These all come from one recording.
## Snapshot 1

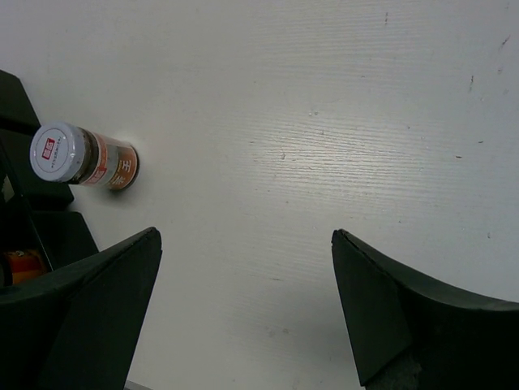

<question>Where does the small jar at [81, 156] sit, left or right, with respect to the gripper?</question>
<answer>left</answer>
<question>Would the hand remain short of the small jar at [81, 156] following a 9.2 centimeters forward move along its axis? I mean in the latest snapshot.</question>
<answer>yes</answer>
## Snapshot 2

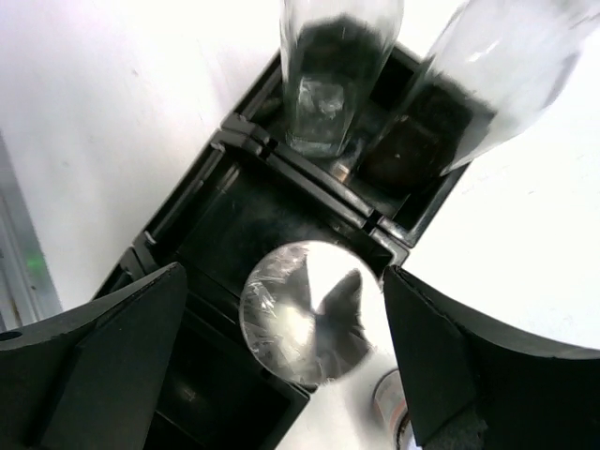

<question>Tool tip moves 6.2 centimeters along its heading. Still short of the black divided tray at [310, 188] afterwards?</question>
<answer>yes</answer>
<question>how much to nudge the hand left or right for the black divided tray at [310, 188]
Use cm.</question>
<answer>right by 1.2</answer>
